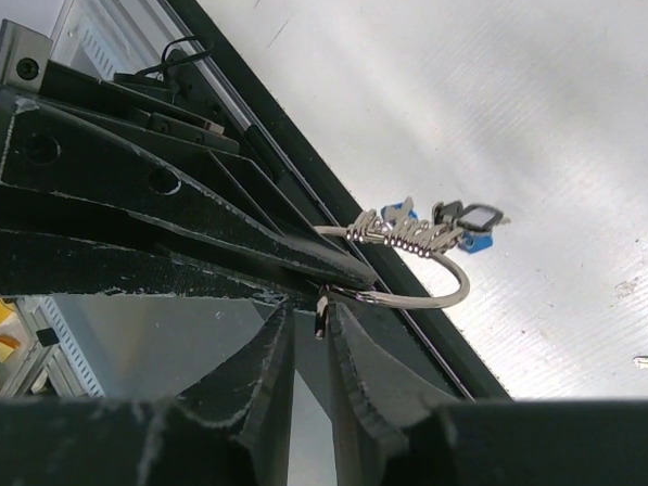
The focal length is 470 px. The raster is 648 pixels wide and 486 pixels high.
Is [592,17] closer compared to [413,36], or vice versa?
[592,17]

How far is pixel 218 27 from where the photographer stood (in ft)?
1.565

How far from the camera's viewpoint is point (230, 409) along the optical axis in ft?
0.221

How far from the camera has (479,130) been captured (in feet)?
1.170

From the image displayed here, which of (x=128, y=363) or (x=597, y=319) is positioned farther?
(x=128, y=363)

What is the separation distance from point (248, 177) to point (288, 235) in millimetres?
42

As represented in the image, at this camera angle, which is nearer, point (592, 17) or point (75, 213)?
point (75, 213)

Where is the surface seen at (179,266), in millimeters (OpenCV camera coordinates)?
(-46, 8, 149)

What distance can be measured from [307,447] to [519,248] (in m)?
0.293

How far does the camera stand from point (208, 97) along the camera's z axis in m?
0.492

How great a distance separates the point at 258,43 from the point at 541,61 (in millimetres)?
255

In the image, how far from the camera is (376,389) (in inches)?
3.07

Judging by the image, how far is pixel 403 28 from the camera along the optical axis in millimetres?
378

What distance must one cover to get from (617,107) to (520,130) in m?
0.060

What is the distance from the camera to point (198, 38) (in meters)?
0.489

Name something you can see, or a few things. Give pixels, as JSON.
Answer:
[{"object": "keyring", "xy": [445, 296]}]

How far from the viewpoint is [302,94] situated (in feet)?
1.423

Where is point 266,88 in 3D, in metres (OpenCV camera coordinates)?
(-0.056, -0.150, 0.457)
